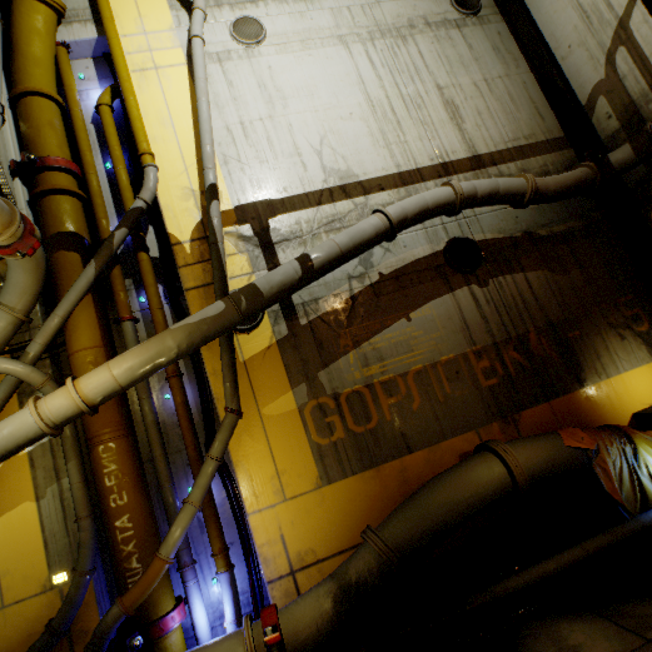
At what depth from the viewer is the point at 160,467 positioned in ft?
21.0

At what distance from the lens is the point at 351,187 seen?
8.44 m

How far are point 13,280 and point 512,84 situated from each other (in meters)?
11.4

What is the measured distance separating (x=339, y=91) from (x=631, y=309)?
25.8 ft

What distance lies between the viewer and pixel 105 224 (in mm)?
7346

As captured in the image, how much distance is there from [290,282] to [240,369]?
188cm

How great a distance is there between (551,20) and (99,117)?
10.4 metres

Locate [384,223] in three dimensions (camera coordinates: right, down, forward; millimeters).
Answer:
(994, -1741, 6926)

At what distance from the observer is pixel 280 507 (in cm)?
655

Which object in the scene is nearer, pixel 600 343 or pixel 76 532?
pixel 76 532

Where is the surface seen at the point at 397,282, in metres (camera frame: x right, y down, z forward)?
(1.40, -0.86, 8.04)

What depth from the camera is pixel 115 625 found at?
17.0 feet

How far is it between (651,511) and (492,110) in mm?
8592

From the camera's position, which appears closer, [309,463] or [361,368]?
[309,463]

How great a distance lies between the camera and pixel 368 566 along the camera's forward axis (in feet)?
17.9

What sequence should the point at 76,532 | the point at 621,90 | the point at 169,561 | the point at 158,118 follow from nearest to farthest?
the point at 169,561, the point at 76,532, the point at 158,118, the point at 621,90

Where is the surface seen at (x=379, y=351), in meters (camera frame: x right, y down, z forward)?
(1.00, 0.48, 7.59)

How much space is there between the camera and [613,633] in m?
4.33

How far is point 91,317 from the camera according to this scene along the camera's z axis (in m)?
6.61

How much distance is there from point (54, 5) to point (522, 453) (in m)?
11.8

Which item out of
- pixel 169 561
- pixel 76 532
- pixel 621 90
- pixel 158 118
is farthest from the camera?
pixel 621 90

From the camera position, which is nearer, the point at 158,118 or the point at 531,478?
the point at 531,478

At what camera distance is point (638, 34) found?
26.7ft
